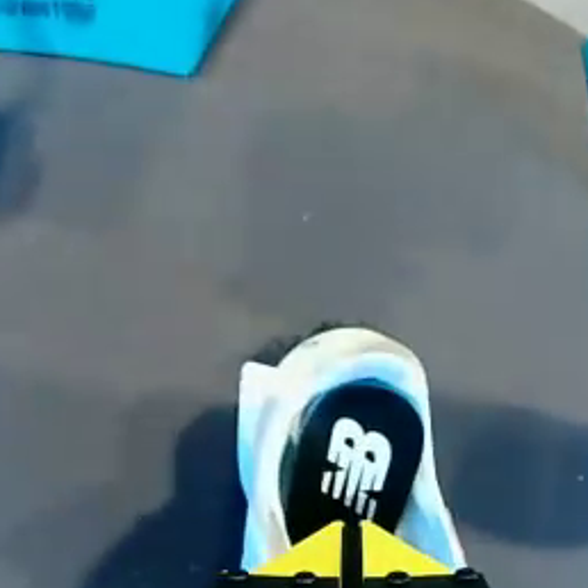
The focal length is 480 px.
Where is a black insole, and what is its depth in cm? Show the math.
Position in the image: (358, 438)
Edges: (295, 452), (411, 483)
Size in the image = √((411 − 295)² + (483 − 452)²) = 120 px
True size ≈ 5.8 cm
Depth = focal length × true size / size in the image = 480 × 5.8 / 120 = 23.2 cm
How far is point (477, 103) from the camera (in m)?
0.400
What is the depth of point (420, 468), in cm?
22.0
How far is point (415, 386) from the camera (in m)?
0.203
